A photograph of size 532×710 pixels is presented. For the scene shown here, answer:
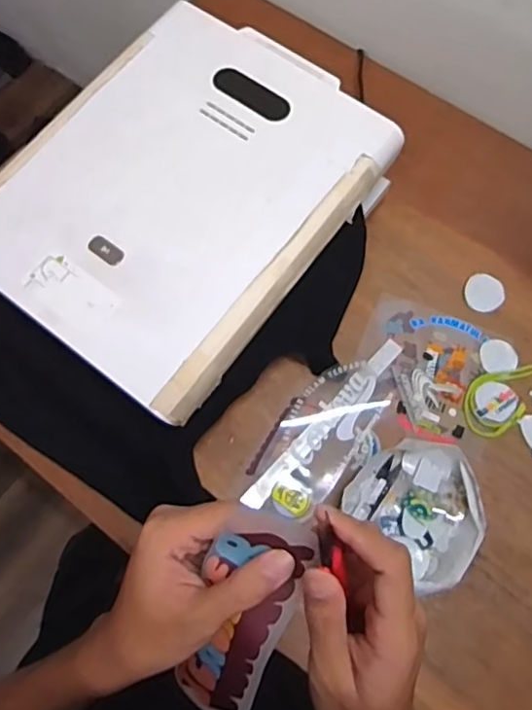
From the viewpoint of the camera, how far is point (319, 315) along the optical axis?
0.815 m

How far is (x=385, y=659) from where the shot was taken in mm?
290

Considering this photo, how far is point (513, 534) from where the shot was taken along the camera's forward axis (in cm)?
80.0

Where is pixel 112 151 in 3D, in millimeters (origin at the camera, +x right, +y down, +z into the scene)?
(-205, -272, 747)

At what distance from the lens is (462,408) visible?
0.837 metres

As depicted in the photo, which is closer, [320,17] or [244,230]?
[244,230]

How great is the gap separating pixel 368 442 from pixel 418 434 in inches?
2.87

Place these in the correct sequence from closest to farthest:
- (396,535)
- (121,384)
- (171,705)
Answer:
(171,705)
(121,384)
(396,535)

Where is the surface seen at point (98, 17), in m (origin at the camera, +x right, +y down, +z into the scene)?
(-0.565, -1.143, 1.869)

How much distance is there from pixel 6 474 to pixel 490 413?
1.257 metres

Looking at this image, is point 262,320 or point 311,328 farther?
point 311,328

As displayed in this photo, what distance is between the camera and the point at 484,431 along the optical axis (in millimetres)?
828

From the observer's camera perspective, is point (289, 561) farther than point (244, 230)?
No

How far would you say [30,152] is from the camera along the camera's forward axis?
745 mm

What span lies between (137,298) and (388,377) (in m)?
0.383

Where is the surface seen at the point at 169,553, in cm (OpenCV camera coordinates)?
(-5.2, 10.7, 31.4)

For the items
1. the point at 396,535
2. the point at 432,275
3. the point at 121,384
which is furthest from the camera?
the point at 432,275

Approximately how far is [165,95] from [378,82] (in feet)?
1.384

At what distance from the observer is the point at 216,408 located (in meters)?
0.799

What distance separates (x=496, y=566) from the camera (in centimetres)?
78.5

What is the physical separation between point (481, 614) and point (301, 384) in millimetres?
372

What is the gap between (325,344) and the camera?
84.1 centimetres

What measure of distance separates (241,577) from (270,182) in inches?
22.00
